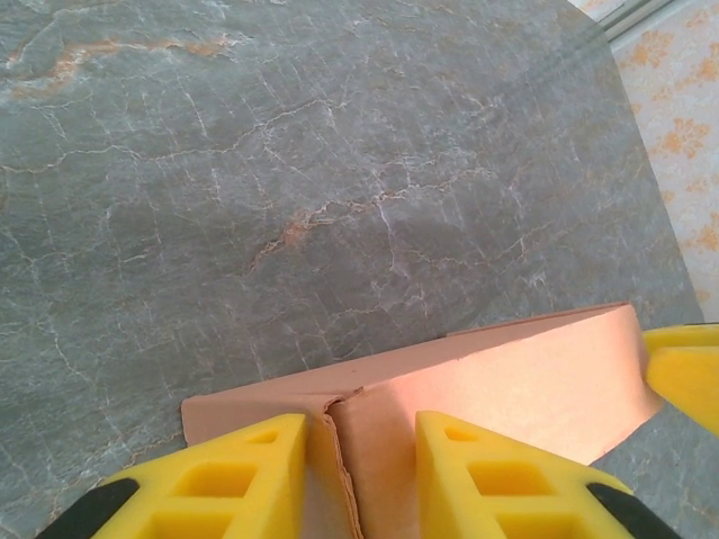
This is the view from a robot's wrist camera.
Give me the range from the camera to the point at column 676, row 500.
37.1 cm
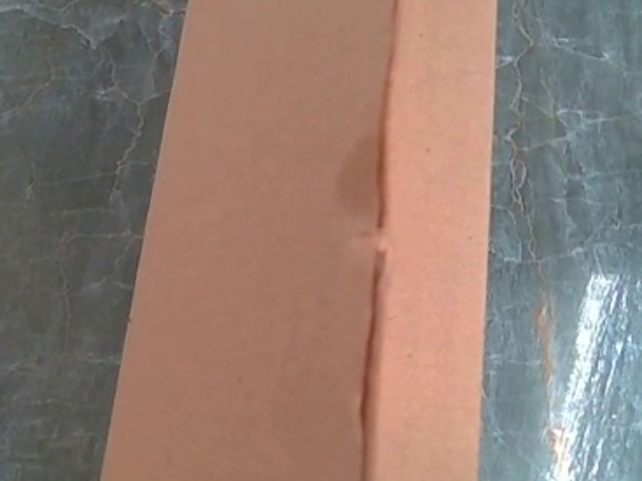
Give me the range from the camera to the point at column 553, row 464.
18.8 cm
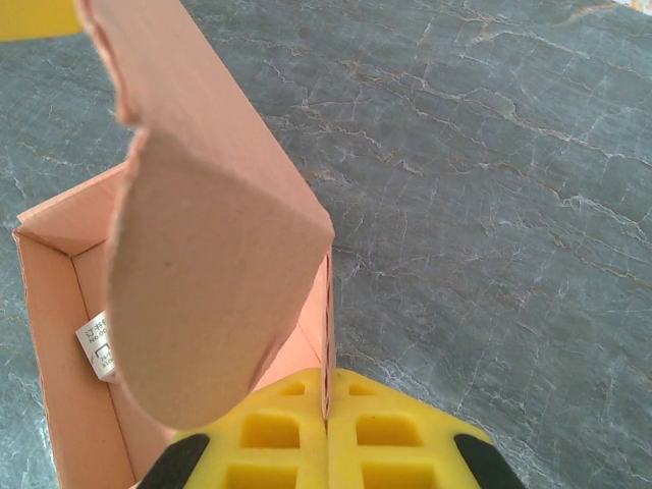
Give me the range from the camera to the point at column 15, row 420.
20.0 cm
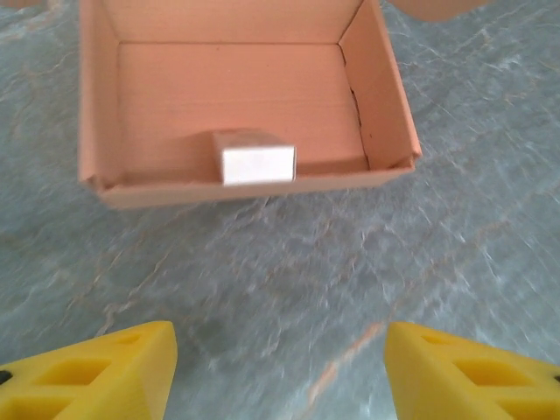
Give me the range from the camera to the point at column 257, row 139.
16.4 cm
